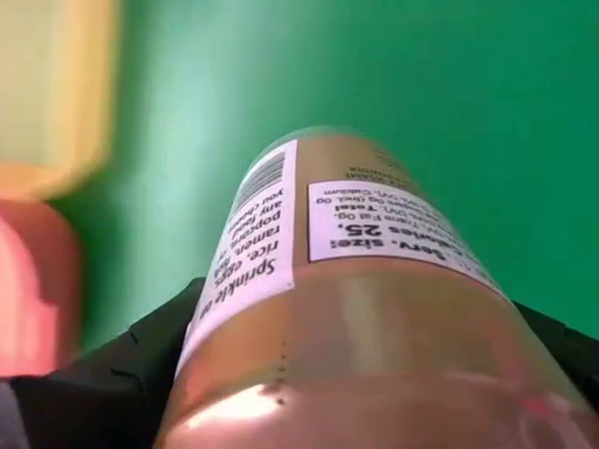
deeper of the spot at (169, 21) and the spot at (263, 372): the spot at (169, 21)
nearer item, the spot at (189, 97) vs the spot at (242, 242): the spot at (242, 242)
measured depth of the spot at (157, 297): 0.245 meters
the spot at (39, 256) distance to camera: 0.175 meters
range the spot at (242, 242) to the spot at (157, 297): 0.189 meters
